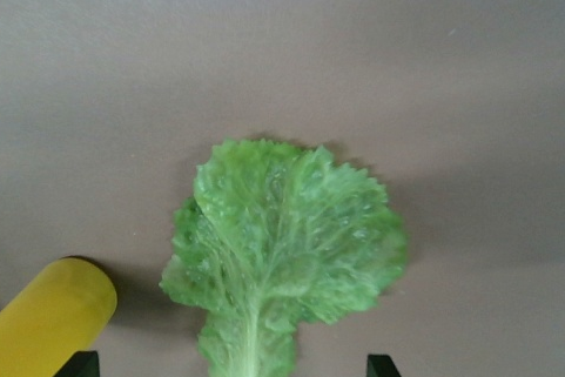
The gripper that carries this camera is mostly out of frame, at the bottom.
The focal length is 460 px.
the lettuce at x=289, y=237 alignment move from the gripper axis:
Right: 2.2 cm, up: 3.5 cm.
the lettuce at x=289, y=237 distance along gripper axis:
5.9 cm.
